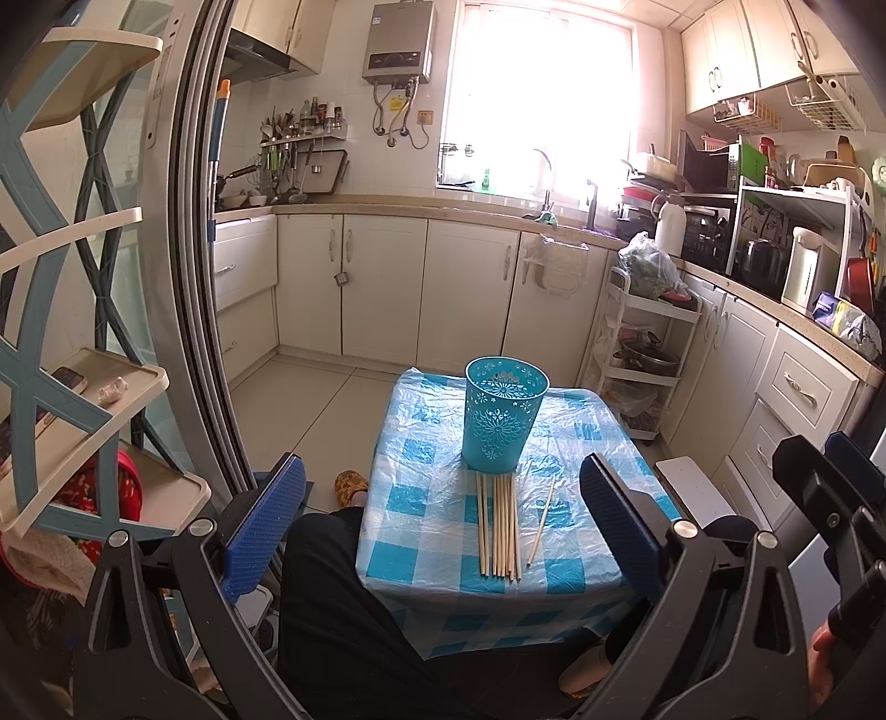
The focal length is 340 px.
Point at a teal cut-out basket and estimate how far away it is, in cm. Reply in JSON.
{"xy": [503, 406], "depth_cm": 46.4}
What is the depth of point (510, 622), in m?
0.361
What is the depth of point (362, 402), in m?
1.401
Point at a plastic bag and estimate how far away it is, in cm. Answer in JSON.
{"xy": [653, 273], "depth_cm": 97.7}
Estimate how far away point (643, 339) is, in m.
1.233
